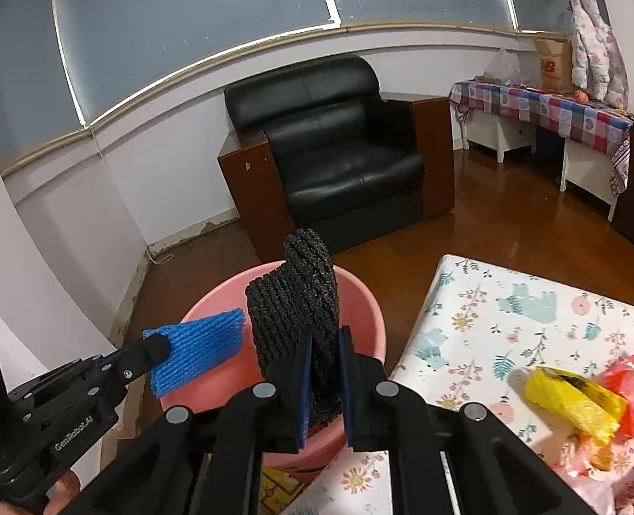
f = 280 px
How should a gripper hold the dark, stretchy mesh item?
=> Pinch it firmly, without snagging the mesh
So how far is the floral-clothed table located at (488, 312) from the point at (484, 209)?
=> 1.18 metres
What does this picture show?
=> Black grippers hold a dark mesh cloth and a blue textured item near a pink tub, in a room with a black armchair and cloth-covered tables.
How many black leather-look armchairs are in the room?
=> Just one
